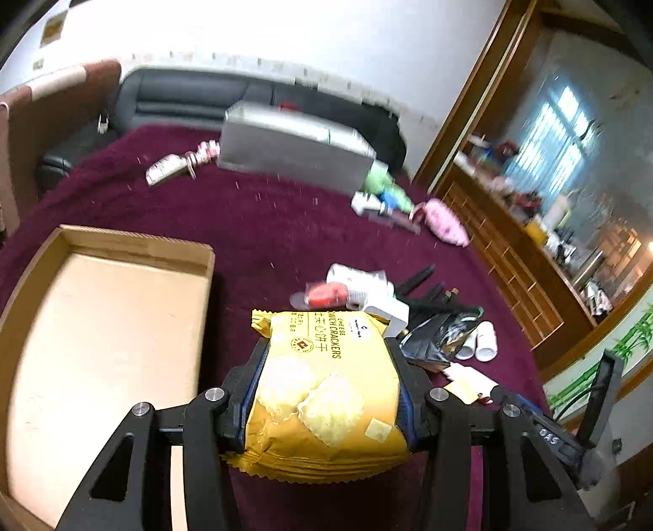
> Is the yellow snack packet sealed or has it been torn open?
The yellow packet looks sealed.
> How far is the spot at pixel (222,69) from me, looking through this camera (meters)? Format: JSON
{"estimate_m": 1.133}
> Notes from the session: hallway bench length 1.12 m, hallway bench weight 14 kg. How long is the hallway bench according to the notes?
1.12 m
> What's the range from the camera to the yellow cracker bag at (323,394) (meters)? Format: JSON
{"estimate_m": 0.077}
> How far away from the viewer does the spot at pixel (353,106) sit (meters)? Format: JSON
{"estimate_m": 1.329}
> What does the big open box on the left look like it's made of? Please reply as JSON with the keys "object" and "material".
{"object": "open box", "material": "cardboard"}
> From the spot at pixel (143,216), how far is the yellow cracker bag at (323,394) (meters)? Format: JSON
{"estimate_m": 0.337}
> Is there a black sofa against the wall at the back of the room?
Yes, there is.
